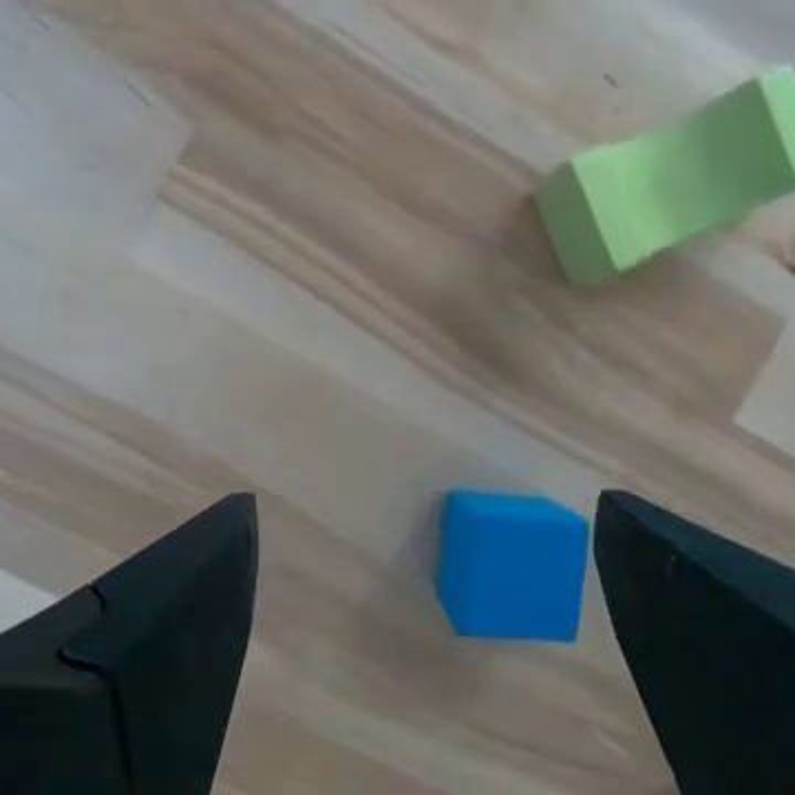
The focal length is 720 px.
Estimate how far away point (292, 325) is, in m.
0.19
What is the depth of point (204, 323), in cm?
19.1
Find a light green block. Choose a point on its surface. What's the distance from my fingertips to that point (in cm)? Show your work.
Where the fingertips would meet: at (433, 522), depth ≈ 10.9 cm
Light green block: at (665, 186), depth ≈ 18.1 cm
Forward = object depth − fingertip depth = 18.1 − 10.9 = 7.2 cm
Right of the fingertips ≈ 6.6 cm
Down from the fingertips ≈ -7.3 cm
Distance = √(forward² + right² + down²) = √(7.2² + 6.6² + (-7.3)²) = 12.2 cm
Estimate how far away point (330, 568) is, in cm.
19.7
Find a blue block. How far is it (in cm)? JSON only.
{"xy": [513, 566], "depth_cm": 17.1}
